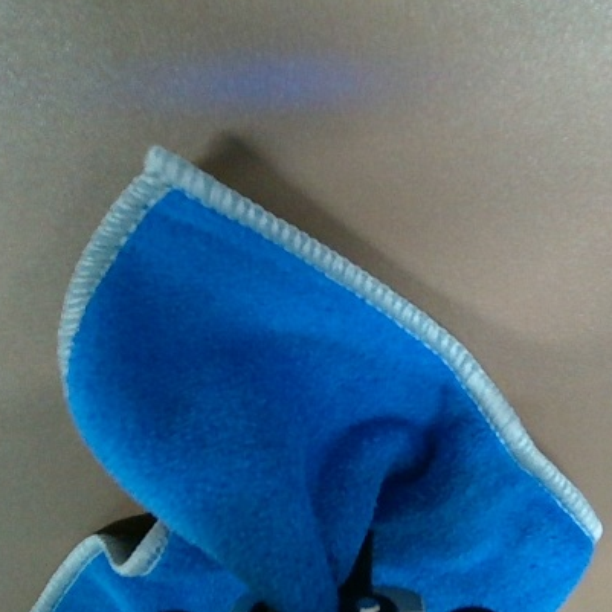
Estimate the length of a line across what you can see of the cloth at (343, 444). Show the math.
Real size ≈ 13.0 cm
Endpoints: (67, 400), (568, 481)
Size in the image = sqrt((568 - 67)^2 + (481 - 400)^2) = 508 px
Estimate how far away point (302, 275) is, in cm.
13.2
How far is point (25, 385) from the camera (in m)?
0.155
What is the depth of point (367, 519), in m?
0.140
